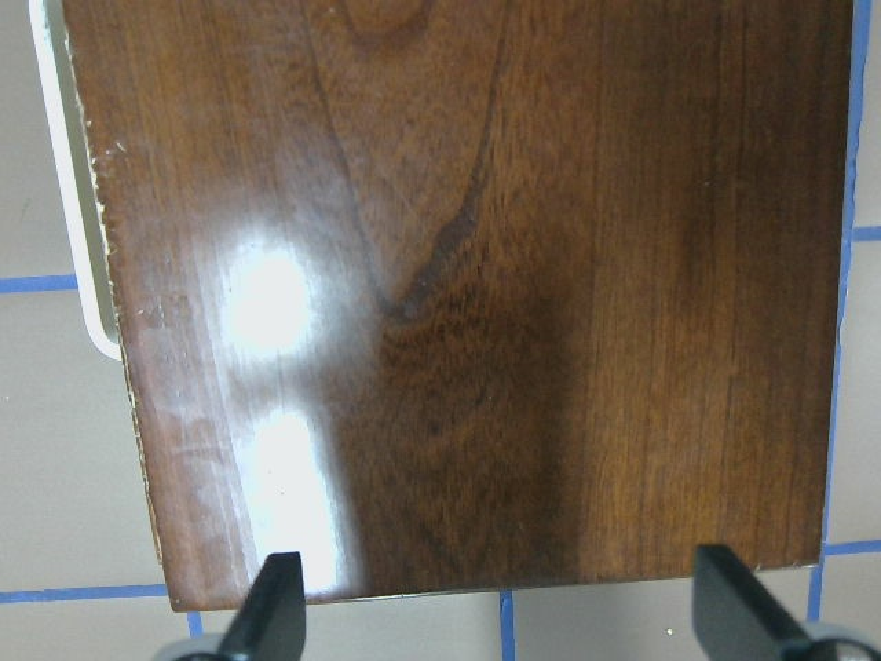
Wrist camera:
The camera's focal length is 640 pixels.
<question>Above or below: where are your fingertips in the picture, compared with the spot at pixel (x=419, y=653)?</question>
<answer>above</answer>
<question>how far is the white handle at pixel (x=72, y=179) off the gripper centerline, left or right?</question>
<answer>left: 17.2cm</answer>
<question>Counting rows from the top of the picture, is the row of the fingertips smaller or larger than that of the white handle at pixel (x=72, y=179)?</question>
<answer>larger</answer>
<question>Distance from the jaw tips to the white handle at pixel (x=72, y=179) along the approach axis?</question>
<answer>approximately 12.4cm</answer>
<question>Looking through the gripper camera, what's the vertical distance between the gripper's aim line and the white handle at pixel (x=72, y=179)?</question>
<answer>up: 11.0cm</answer>
